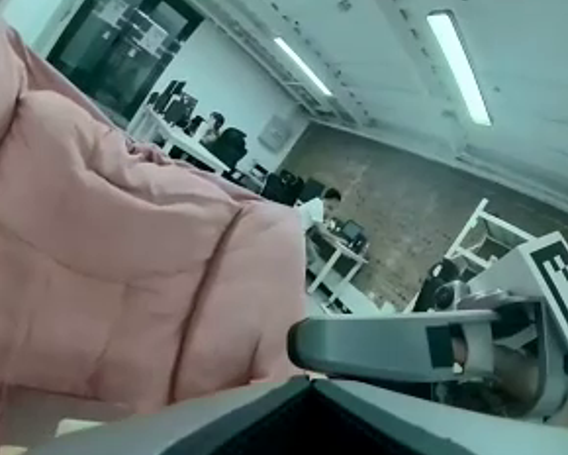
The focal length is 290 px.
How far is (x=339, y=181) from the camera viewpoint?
505.2 centimetres

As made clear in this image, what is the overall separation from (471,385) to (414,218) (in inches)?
163.65

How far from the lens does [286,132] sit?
5.396m

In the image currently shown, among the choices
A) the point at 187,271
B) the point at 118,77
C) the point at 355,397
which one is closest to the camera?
the point at 355,397

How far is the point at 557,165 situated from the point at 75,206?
4.146m

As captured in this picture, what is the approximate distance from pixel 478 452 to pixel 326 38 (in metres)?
4.626

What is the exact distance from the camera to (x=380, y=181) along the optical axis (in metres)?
4.519

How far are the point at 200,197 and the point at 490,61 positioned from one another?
9.957ft

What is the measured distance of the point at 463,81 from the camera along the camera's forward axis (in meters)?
2.175

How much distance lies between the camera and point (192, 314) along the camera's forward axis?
1.517ft

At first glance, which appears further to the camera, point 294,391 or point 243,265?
point 243,265

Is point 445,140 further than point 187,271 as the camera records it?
Yes

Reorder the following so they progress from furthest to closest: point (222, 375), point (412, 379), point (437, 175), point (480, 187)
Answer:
point (437, 175), point (480, 187), point (222, 375), point (412, 379)

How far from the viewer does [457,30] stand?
1748 mm

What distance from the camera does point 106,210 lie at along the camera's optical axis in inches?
14.74

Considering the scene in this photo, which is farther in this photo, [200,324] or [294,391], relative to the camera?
[200,324]

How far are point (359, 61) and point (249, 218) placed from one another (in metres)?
4.126

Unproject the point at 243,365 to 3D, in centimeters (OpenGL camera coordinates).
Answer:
(-6.2, -20.5, -41.4)

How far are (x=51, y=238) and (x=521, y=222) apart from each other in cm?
410.7

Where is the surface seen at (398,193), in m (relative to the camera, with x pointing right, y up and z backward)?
(1.716, 0.528, -4.233)

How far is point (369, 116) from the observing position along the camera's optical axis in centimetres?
505.8

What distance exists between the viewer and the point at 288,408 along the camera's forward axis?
3.55 inches

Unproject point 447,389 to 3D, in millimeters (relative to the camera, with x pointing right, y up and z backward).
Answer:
(89, -89, -135)
